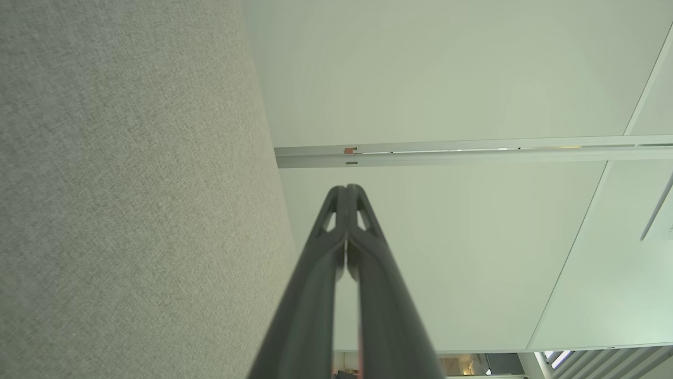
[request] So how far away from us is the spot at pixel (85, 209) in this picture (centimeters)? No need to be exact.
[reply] 15 centimeters
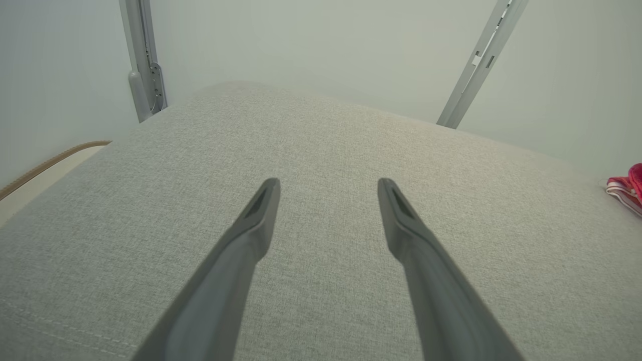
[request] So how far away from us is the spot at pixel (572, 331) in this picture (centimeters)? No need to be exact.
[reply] 20 centimeters
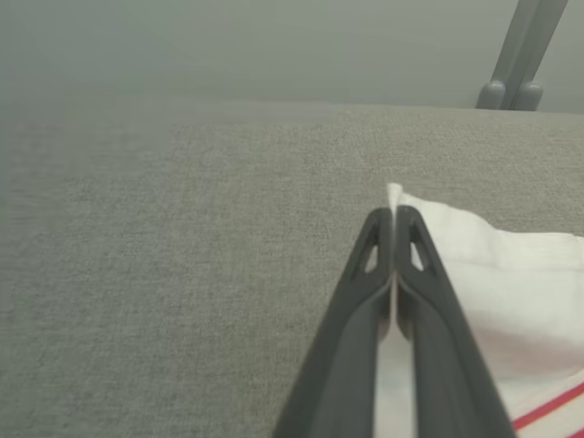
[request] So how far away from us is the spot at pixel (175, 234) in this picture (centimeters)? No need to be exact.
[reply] 22 centimeters
